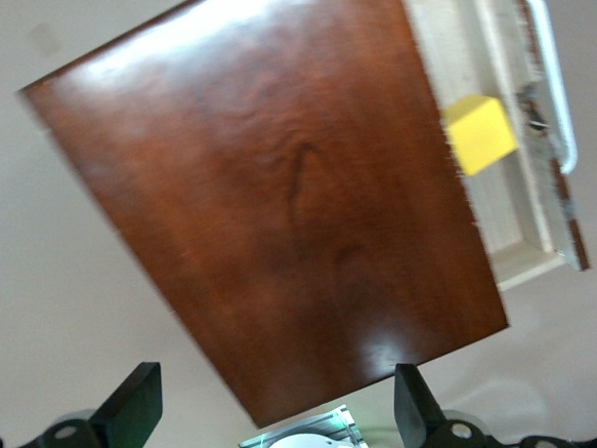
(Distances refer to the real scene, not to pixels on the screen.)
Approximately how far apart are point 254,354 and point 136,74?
240mm

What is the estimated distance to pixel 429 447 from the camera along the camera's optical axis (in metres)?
0.097

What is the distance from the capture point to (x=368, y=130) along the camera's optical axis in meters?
0.283

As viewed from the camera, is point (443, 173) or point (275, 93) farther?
point (443, 173)

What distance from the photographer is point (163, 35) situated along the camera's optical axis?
0.836 ft

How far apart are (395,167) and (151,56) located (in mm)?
185

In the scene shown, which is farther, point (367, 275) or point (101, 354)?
point (101, 354)

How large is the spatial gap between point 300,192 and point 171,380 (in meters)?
0.449

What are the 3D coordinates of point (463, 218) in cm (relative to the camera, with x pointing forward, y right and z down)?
(31.1, 13.0, -0.4)

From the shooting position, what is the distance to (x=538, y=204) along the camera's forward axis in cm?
36.2

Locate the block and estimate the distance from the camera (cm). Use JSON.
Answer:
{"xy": [481, 134], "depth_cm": 34.0}

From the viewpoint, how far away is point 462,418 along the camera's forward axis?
0.657 metres

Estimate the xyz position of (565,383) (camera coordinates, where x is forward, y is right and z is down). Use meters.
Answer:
(0.644, 0.442, 0.264)

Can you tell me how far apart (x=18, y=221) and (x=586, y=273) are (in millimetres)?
782

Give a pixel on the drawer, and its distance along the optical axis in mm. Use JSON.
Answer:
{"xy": [506, 230], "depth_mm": 409}

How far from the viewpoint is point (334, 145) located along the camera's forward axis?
0.936 feet

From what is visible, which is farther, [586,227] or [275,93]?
[586,227]

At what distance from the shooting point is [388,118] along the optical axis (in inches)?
11.05

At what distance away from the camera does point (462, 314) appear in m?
0.343
